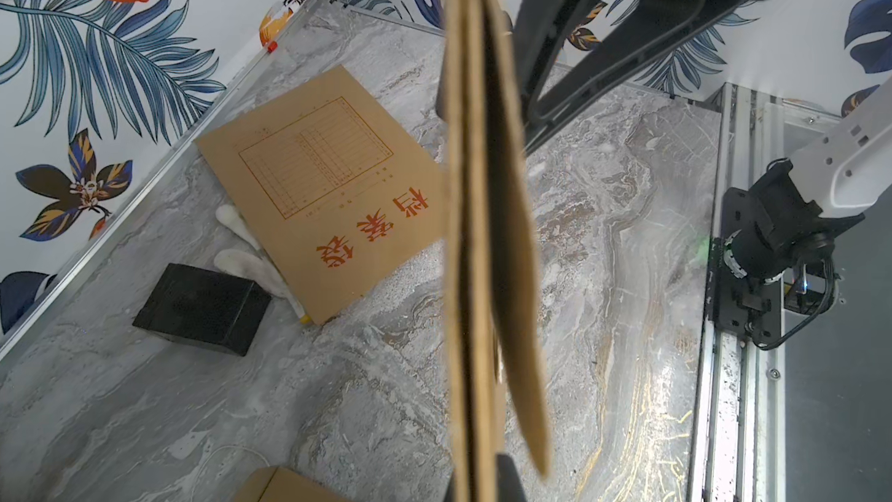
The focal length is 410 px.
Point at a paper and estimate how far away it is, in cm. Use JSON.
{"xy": [332, 182], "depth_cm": 54.6}
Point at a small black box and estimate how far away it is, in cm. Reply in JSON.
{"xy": [204, 308], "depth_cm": 42.8}
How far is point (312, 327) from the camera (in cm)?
46.7
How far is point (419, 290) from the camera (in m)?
0.493
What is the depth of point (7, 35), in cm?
38.5
